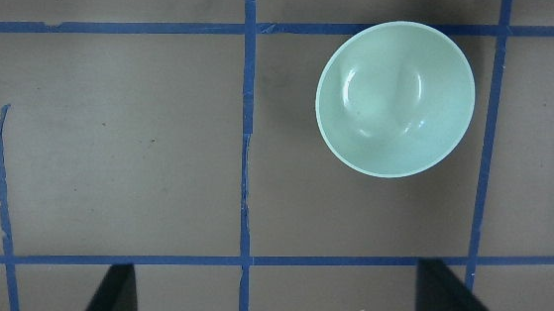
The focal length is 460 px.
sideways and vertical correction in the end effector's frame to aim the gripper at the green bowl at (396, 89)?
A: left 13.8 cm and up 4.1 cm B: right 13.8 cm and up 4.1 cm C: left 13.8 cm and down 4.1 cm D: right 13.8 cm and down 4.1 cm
B

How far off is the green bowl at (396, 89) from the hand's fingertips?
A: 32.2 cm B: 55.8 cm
A

